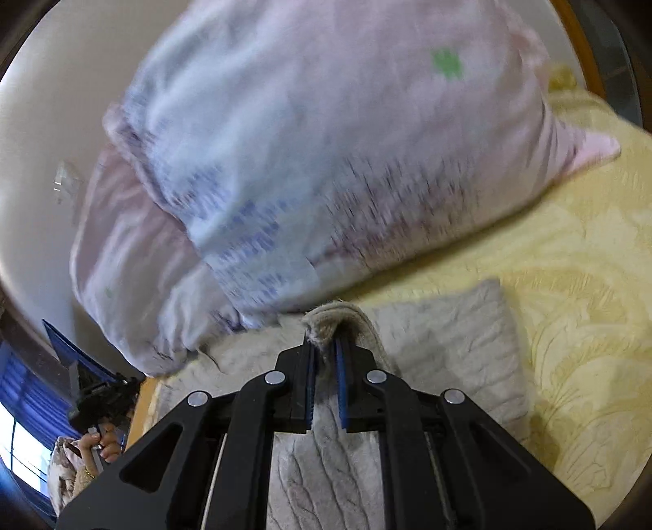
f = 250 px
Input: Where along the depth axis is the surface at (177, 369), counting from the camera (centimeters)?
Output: About 42.8 cm.
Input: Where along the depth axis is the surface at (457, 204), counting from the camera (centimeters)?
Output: It's roughly 15.0 cm from the lens.
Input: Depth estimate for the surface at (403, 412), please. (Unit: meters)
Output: 0.060 m or so.
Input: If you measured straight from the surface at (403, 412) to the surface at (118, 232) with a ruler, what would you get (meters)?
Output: It comes to 0.388 m.
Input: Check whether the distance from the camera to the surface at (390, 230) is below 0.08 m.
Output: No.
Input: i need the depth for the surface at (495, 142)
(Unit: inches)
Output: 4.7 in.
